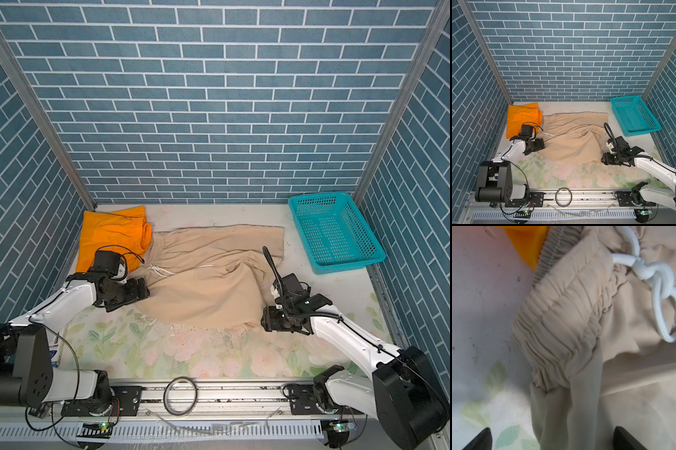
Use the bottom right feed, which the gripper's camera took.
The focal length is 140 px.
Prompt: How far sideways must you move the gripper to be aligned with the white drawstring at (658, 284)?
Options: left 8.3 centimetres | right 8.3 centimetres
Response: right 8.3 centimetres

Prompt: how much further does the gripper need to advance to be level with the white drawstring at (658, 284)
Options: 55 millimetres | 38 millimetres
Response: 55 millimetres

